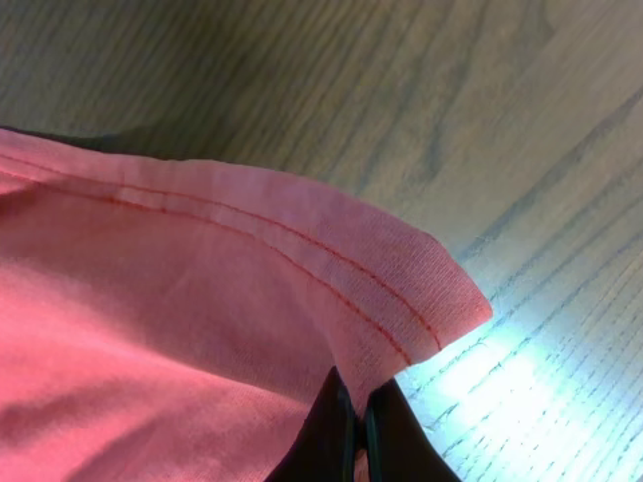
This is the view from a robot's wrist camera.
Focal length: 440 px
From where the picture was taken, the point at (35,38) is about 18.0 centimetres away.
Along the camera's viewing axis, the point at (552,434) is 20.5 centimetres out.
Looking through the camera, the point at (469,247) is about 19.0 centimetres away.
